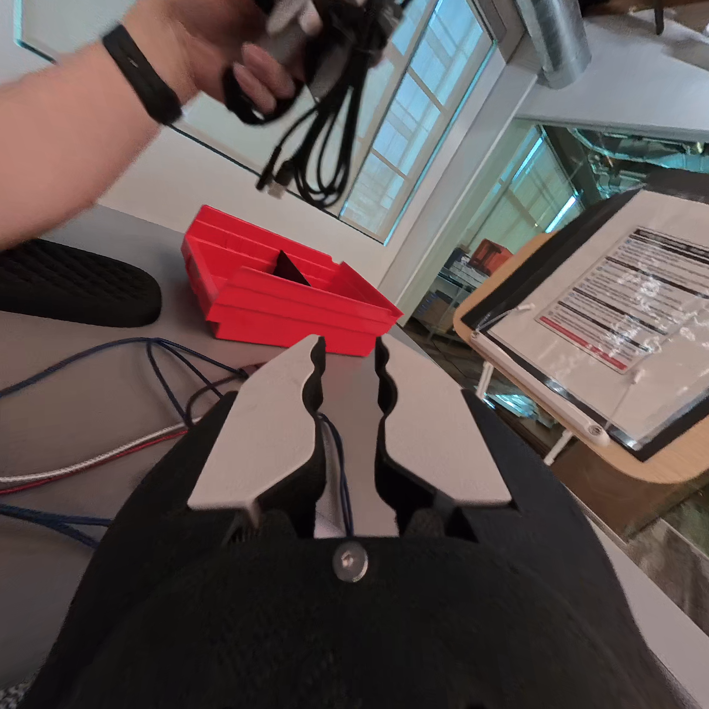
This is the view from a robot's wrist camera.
what is distance between the point at (260, 400) and the point at (363, 515)
I need it in m. Answer: Looks like 0.214 meters.
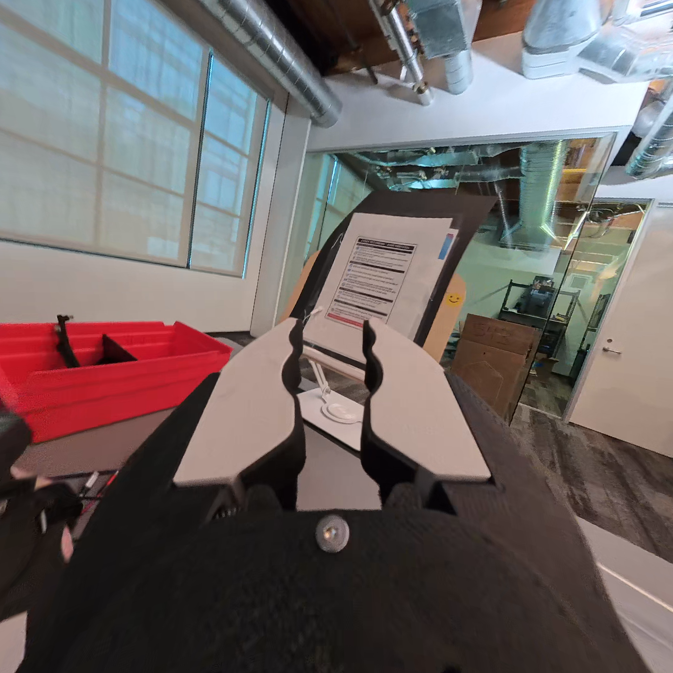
what is distance between the point at (163, 202) and the point at (71, 56)
I need it in m. Answer: Looks like 1.018 meters.
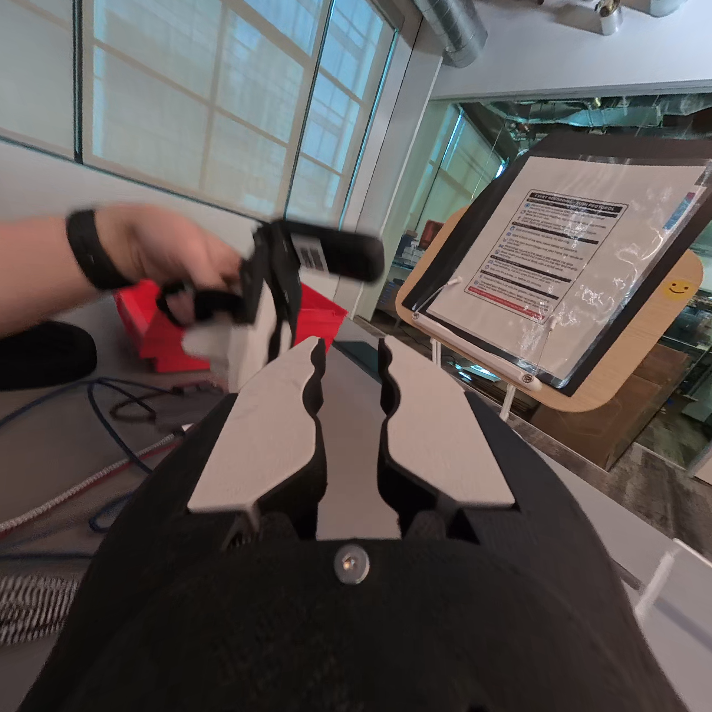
what is distance between the point at (599, 372) and the point at (114, 190)
I need it in m. Answer: Looks like 2.935 meters.
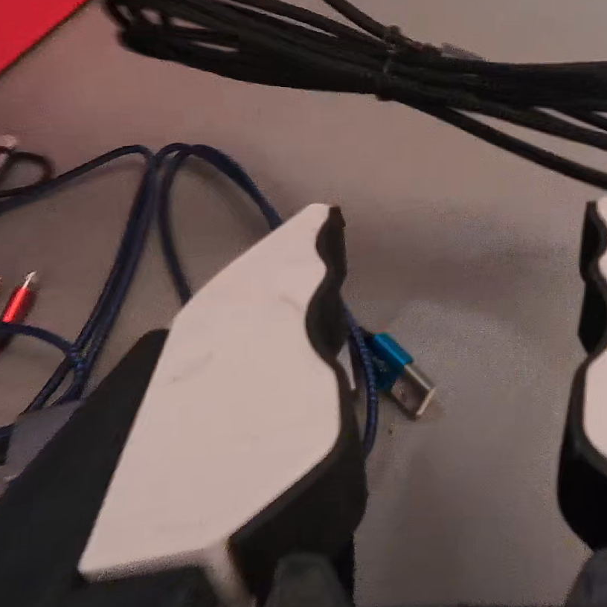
what is distance between the point at (216, 59) and the point at (463, 420)
I need it in m. Answer: Looks like 0.126 meters.
